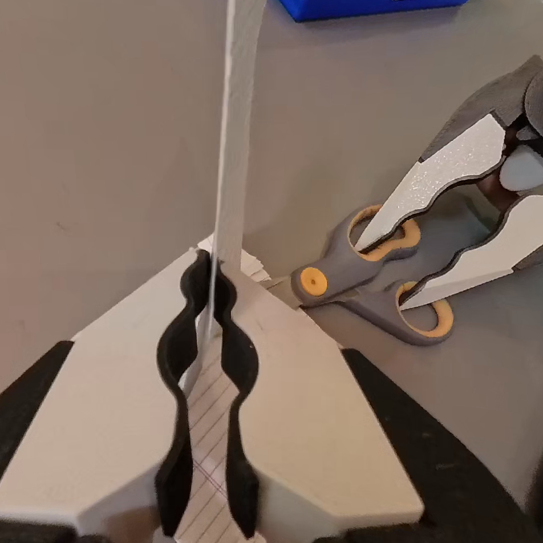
The real-world distance between the surface at 442,5 and the surface at 316,17 is approximately 19.3 centimetres.
The scene depth at the surface at 80,458 is 6.7 centimetres.
The vector from the surface at 60,412 to the surface at 276,56 has a length of 34.0 centimetres.
The surface at 276,56 sits 35.9 centimetres from the camera.
